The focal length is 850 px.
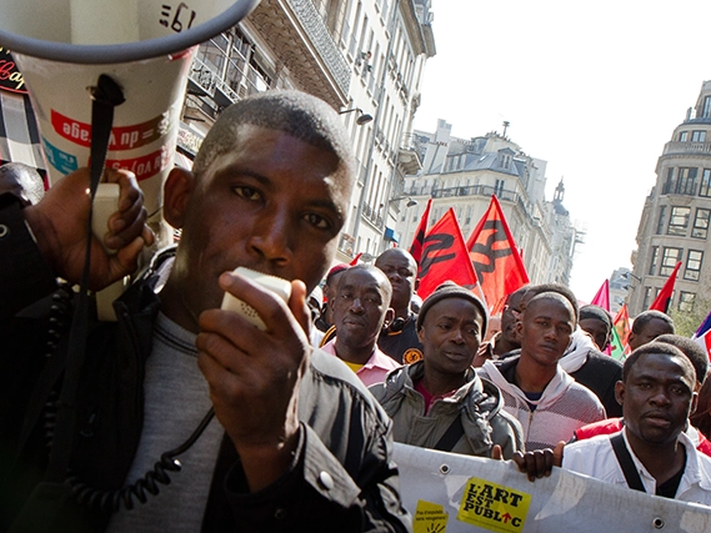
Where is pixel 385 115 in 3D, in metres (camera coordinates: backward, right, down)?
(-39.07, 1.37, -6.97)

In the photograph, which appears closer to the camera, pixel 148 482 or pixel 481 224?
pixel 148 482

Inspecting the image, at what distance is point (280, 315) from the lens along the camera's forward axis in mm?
1167

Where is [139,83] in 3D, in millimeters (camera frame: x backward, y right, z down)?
(-1390, -362, -308)

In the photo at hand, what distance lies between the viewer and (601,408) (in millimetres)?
4791

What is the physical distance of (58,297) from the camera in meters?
1.42

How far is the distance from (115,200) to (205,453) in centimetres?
48

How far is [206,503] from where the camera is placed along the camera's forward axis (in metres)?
1.47

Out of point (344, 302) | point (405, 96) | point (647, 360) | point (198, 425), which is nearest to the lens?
point (198, 425)

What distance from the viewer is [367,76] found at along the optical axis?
3265cm

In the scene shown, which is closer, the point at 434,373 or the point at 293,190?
the point at 293,190

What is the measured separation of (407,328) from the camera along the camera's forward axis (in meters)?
6.15

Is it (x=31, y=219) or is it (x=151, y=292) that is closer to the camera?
(x=31, y=219)

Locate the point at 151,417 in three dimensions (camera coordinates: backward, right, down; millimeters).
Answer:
(-1501, -364, 270)

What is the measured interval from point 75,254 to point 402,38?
41.6 m

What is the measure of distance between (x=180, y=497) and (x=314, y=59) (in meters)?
21.4

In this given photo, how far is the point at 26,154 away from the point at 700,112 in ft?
228

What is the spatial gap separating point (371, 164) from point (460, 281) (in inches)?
1080

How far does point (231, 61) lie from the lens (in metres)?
17.7

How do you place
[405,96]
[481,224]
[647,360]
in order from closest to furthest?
[647,360] < [481,224] < [405,96]

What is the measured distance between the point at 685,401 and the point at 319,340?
2215 millimetres

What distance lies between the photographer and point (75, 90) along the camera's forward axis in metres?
1.37

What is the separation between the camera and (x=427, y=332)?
436 cm
